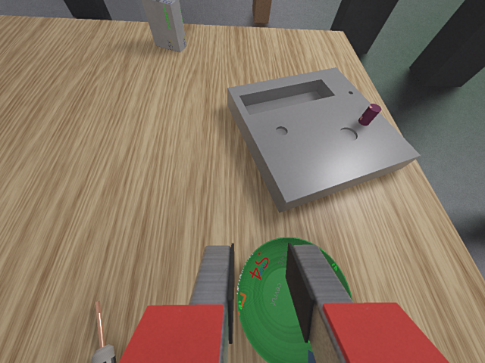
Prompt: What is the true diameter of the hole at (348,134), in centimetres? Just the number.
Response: 2.4

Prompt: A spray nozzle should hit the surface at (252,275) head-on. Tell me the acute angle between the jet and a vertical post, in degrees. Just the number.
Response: 42

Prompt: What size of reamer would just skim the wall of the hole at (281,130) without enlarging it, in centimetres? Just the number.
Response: 1.6

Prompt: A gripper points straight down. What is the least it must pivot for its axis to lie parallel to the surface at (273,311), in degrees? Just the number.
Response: 88

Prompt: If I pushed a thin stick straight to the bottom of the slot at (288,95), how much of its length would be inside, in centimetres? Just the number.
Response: 2.1

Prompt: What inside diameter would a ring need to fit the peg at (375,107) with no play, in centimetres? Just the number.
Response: 1.5

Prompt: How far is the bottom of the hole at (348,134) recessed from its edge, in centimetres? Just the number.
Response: 0.3

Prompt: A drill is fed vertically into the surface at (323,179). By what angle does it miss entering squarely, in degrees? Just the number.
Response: 0

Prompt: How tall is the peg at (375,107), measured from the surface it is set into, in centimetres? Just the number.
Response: 2.5

